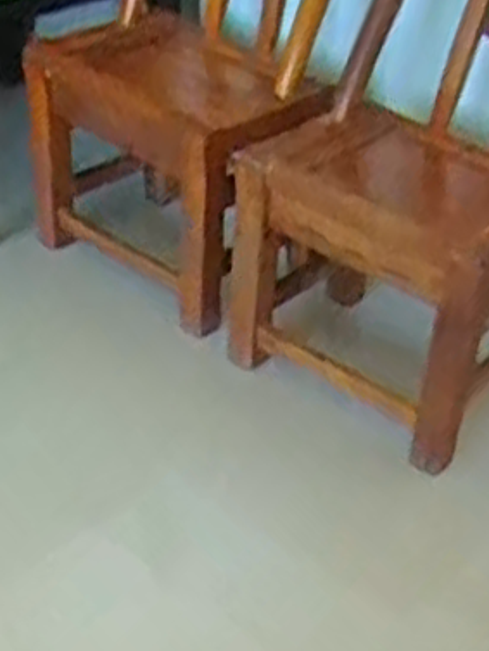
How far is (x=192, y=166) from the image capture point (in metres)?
1.450

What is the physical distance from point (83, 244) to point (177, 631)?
698 millimetres

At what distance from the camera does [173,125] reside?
4.643 ft

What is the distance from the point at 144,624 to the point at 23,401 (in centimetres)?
45.1

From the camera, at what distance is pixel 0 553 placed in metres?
1.941

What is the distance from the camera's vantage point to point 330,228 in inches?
51.62

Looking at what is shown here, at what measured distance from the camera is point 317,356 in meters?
1.483

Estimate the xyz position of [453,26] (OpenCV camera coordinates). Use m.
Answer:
(0.266, -0.373, 1.443)

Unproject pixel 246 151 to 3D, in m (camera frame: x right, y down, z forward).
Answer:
(0.004, -0.210, 1.391)

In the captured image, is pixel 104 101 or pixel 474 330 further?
pixel 104 101

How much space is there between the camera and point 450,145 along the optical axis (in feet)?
4.563

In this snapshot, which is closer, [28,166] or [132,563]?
[28,166]

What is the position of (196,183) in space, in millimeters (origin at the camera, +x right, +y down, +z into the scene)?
(-61, -177, 1451)

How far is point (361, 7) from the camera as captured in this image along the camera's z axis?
1.541 meters

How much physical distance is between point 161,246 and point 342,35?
418mm

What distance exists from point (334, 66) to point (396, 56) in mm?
88

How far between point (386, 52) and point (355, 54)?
0.138ft

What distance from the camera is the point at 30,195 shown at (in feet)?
5.693

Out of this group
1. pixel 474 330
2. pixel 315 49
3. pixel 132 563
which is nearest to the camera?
pixel 474 330

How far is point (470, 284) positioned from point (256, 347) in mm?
369

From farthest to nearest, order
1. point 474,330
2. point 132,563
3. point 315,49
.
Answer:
1. point 132,563
2. point 315,49
3. point 474,330

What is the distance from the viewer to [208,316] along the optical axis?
159.0cm
